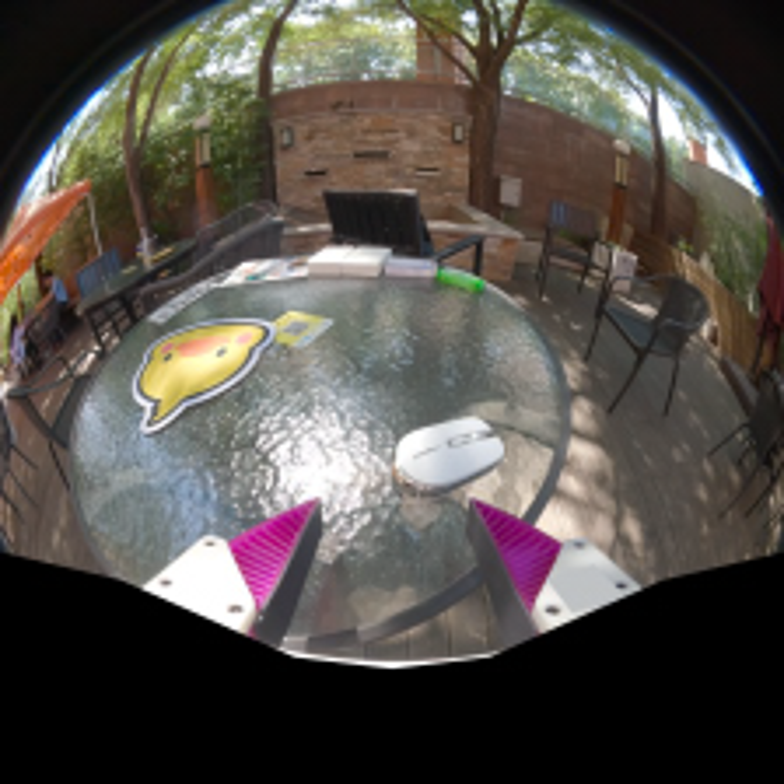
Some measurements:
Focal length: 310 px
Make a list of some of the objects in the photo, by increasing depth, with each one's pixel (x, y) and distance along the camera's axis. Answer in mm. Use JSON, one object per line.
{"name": "white computer mouse", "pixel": [439, 456], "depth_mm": 239}
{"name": "yellow bird mouse pad", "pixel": [183, 369], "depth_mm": 354}
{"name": "yellow card", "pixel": [295, 327], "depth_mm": 428}
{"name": "green bottle", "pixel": [453, 278], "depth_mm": 549}
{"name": "white box", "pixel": [365, 260], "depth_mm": 570}
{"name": "white box", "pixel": [323, 264], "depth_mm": 571}
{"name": "black metal patio chair", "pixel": [260, 239], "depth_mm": 850}
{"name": "black metal patio chair", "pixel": [397, 222], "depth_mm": 963}
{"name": "black metal patio chair", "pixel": [558, 218], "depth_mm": 2051}

